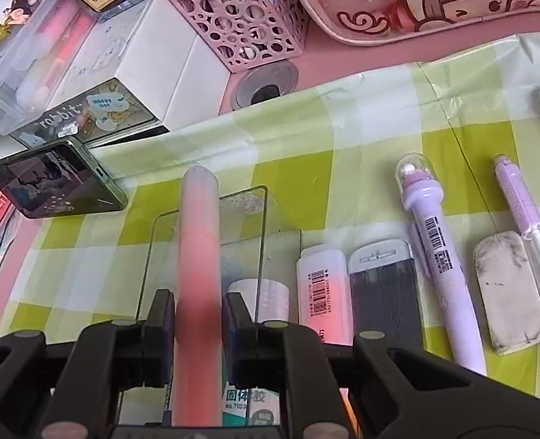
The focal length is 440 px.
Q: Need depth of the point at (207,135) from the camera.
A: I'd say 28.7 centimetres.
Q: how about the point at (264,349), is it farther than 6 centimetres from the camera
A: yes
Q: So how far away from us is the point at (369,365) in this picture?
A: 8.1 centimetres, roughly.
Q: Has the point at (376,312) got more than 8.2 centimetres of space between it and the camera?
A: yes
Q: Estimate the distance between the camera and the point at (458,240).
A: Close to 20.2 centimetres.
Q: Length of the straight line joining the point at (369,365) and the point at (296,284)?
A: It comes to 15.1 centimetres.
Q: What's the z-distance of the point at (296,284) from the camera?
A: Estimated at 23.2 centimetres.
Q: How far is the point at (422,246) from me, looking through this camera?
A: About 20.4 centimetres from the camera.
